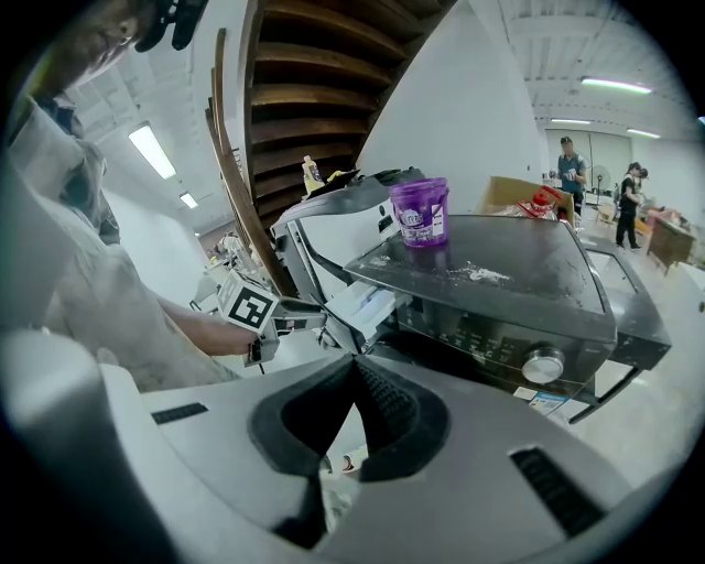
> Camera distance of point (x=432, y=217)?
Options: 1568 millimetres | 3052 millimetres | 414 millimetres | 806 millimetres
414 millimetres
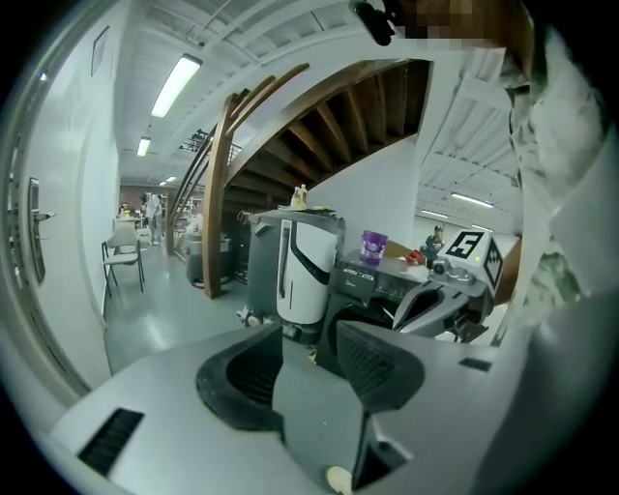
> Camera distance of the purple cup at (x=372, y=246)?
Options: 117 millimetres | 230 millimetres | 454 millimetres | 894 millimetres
894 millimetres
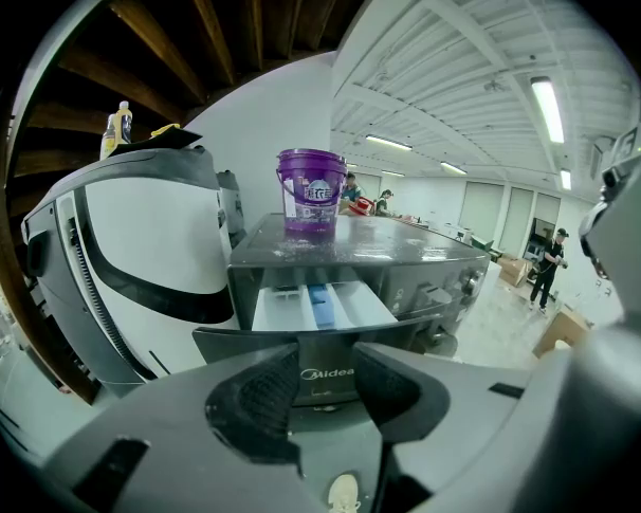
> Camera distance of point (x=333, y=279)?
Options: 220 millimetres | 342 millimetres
220 millimetres
